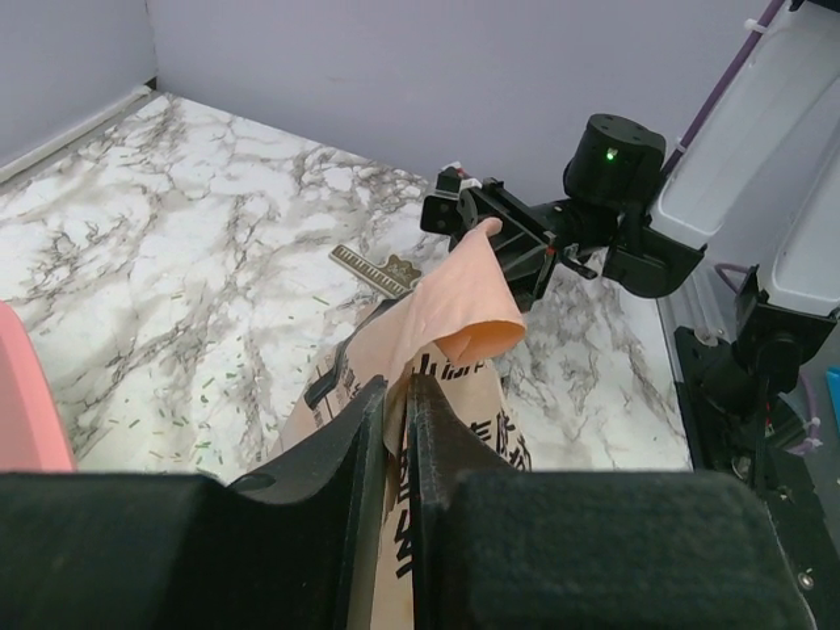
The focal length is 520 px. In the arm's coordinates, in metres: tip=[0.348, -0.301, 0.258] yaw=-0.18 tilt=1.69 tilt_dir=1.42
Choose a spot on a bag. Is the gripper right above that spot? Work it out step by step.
Bag: at (453, 295)
Spot straight below the gripper: (399, 385)
Offset right in the image: about 0.010 m
Offset up in the image: about 0.013 m
Image right, in the arm's axes = (cos(yaw), sin(yaw)) = (cos(-0.18), sin(-0.18)) = (0.984, -0.179)
Image up, in the arm's axes = (-sin(yaw), cos(yaw)) = (0.179, 0.984)
Move = offset right * image right + offset up * image up = 0.010 * (0.984, -0.179) + 0.013 * (0.179, 0.984) = (0.012, 0.011) m
Target = tip + move = (0.348, -0.301) + (0.012, 0.011) = (0.360, -0.290) m
Distance to move = sqrt(0.012^2 + 0.011^2) = 0.016 m
Lined up (within 0.02 m)? 0.016 < 0.02, so yes
